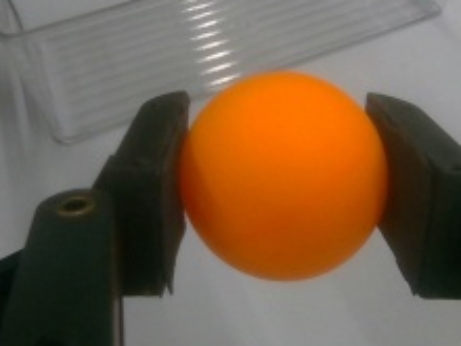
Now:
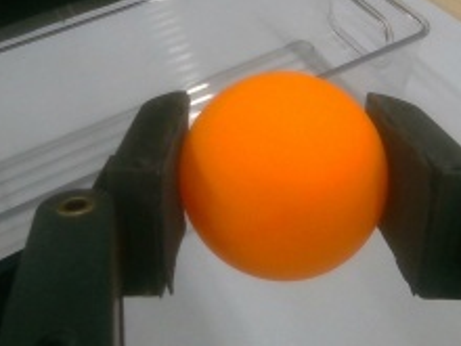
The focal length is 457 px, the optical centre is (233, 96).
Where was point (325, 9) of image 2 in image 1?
out of view
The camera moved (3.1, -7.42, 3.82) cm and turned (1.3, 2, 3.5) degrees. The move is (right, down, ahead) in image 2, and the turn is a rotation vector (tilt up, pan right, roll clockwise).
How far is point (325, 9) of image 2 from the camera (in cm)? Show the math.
Match in image 1: out of view, so can't triangulate
Estimated depth ≈ 28.4 cm
